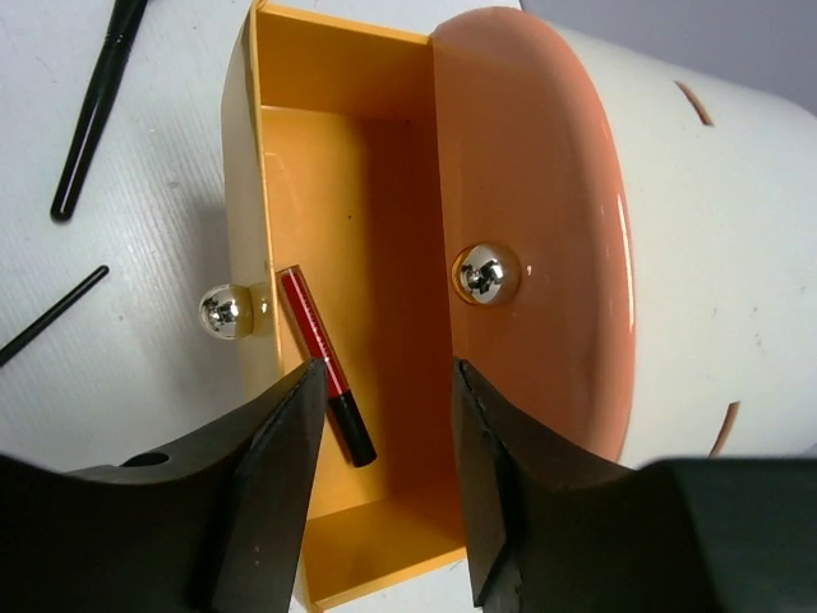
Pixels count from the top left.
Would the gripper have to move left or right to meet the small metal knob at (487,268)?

Right

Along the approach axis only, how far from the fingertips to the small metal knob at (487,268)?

32 mm

